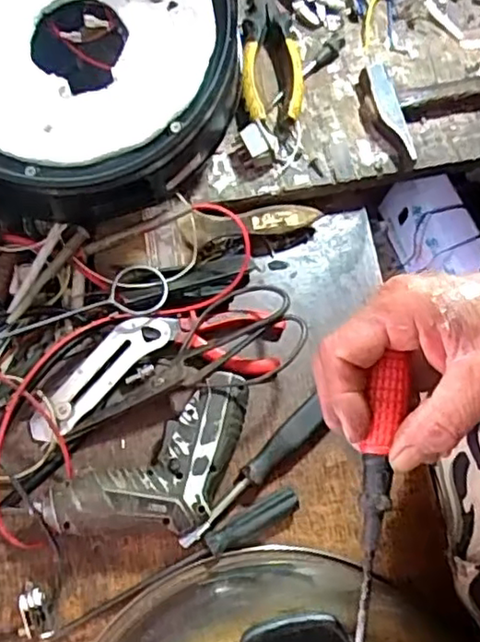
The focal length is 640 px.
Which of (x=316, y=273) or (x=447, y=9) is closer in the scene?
(x=316, y=273)

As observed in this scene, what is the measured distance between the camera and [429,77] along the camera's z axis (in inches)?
24.26

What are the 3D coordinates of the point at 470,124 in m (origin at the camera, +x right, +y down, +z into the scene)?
(0.207, -0.176, 0.600)

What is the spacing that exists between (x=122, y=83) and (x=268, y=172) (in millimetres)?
149

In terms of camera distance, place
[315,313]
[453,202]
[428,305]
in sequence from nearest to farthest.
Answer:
1. [428,305]
2. [315,313]
3. [453,202]

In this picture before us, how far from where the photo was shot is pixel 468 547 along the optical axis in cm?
41.8

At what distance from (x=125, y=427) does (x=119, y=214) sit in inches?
6.80

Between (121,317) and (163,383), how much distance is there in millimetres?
66

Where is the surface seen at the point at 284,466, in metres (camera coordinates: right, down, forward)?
(0.035, 0.118, 0.512)

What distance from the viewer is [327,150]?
0.580 metres

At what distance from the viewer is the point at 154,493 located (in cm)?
45.4

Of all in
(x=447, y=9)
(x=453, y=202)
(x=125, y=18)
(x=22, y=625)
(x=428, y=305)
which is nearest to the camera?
(x=428, y=305)

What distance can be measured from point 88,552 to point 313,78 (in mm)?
458

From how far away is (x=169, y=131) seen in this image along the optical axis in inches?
18.40

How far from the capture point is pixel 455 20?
0.641 m

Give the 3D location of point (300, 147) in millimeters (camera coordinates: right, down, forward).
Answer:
(53, -153, 576)

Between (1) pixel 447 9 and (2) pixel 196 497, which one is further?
(1) pixel 447 9

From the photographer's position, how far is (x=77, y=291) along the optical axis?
1.730ft

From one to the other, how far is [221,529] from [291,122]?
0.350 m

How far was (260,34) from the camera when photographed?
0.600m

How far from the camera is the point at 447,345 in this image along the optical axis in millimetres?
306

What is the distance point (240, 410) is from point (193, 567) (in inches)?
4.89

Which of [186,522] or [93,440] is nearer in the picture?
[186,522]
